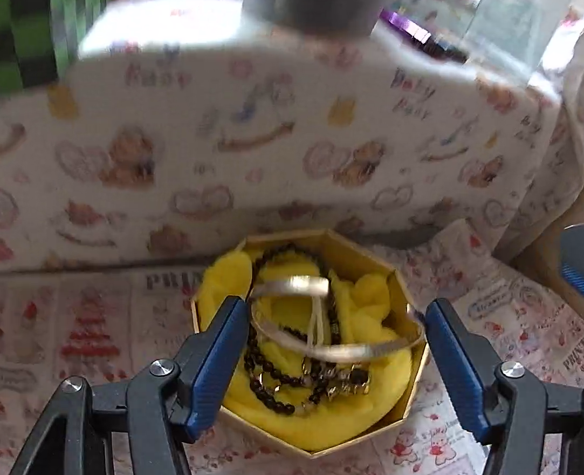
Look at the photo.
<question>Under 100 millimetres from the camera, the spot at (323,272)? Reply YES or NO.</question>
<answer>NO</answer>
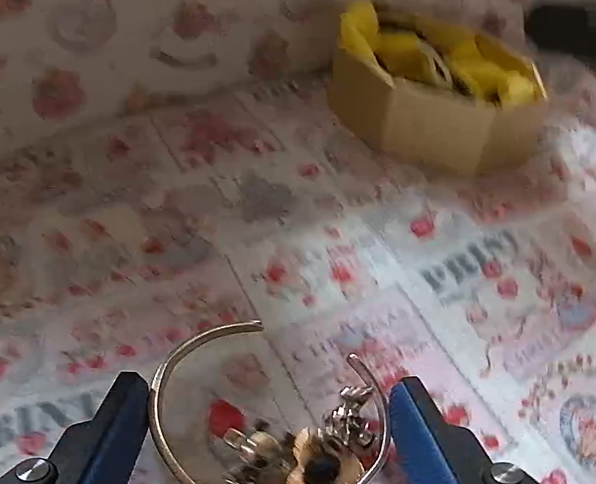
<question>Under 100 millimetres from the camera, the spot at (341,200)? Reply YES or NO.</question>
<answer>NO</answer>
